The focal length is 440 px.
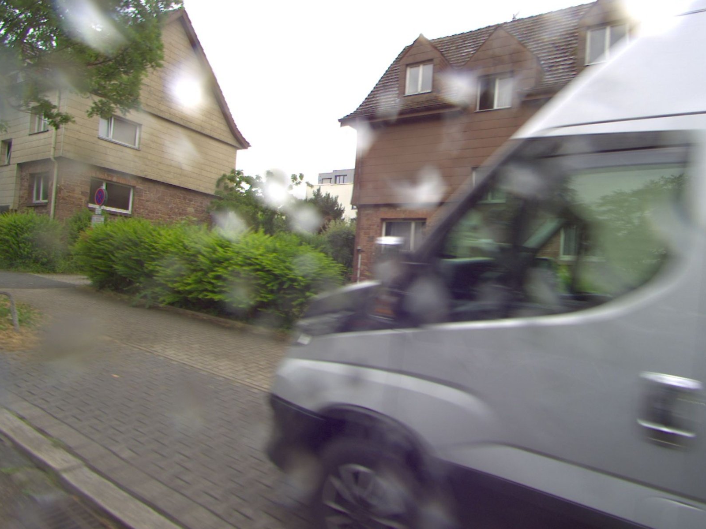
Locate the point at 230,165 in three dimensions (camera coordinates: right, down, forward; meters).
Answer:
(-6.46, -5.06, 23.82)

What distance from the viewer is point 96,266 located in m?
10.7

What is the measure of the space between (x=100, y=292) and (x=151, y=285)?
2.04 meters

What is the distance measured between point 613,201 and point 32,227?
54.9ft

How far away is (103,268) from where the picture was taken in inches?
414

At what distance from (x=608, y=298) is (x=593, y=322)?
111 mm

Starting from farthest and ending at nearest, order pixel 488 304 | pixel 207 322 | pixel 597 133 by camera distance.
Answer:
1. pixel 207 322
2. pixel 488 304
3. pixel 597 133

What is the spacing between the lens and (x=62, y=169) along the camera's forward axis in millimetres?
17509

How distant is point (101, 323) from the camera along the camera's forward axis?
24.4 feet

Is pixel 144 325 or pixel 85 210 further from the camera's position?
pixel 85 210

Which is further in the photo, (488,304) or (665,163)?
(488,304)

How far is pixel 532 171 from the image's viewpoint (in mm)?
1572

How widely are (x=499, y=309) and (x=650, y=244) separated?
0.57 meters

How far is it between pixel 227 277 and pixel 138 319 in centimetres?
170

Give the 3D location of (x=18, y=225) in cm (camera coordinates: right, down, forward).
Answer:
(-1027, -113, 1418)

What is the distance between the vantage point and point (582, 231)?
1.56 metres

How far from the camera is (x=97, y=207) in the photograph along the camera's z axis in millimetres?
18760

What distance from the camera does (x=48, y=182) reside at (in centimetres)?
2042

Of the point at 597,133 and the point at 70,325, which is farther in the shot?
the point at 70,325

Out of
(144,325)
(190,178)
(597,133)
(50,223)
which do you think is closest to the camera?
(597,133)

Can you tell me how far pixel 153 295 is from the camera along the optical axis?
1018cm

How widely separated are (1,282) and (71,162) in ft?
26.9

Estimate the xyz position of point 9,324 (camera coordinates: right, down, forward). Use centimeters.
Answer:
(-474, 81, 635)
